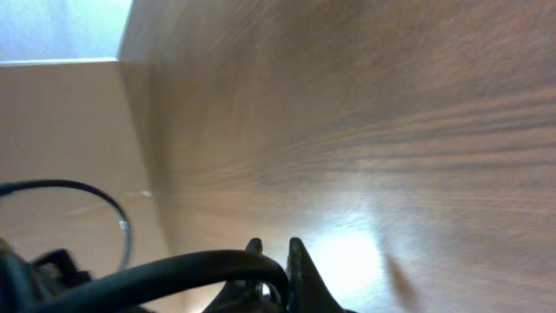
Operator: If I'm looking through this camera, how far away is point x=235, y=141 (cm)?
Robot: 37.5 cm
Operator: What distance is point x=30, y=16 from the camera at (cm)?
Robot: 58.8 cm
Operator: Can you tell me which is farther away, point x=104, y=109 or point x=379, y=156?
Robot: point x=104, y=109
